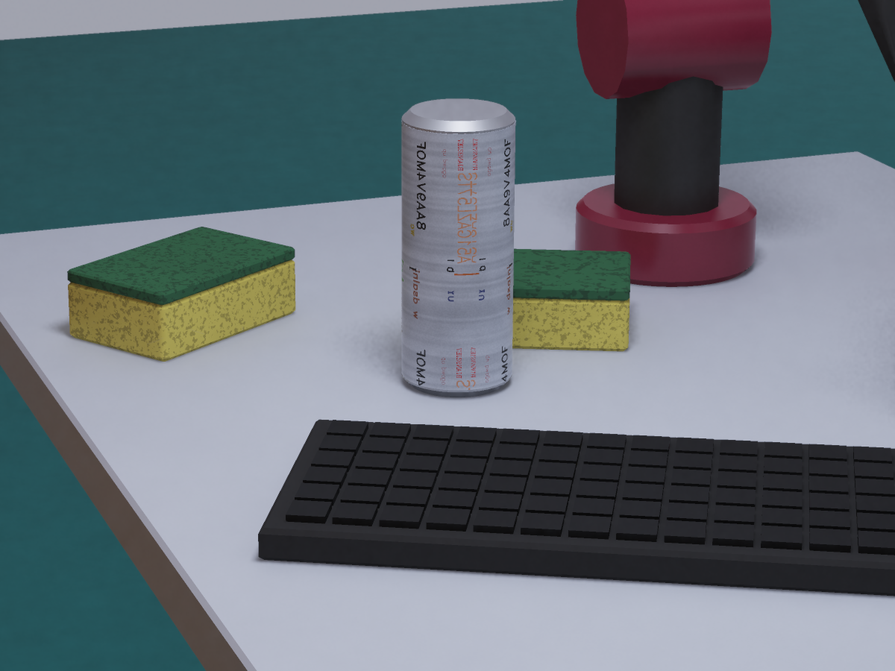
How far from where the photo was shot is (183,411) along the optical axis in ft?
3.96

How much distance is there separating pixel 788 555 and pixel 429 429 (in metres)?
0.19

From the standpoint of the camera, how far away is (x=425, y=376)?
4.012 ft

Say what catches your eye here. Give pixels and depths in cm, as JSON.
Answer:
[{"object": "keyboard", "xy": [589, 506], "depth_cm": 105.3}]

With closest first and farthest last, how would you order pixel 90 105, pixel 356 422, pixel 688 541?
pixel 688 541, pixel 356 422, pixel 90 105

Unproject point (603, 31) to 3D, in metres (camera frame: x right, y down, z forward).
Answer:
(0.083, -0.162, 1.380)

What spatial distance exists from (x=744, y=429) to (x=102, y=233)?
1.503 ft

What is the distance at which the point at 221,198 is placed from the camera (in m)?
4.36

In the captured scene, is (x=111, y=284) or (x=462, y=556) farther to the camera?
(x=111, y=284)

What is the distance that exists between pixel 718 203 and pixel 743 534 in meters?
0.43

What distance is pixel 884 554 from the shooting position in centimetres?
101.5

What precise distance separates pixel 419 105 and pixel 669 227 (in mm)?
220

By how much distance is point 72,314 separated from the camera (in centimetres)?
130.0

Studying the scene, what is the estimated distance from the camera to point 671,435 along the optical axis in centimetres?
117.9

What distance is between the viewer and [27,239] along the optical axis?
4.831 ft

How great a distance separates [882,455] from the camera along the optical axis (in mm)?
1110

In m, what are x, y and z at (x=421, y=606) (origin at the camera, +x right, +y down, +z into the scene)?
(-0.010, 0.105, 1.000)

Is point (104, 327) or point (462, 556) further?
point (104, 327)
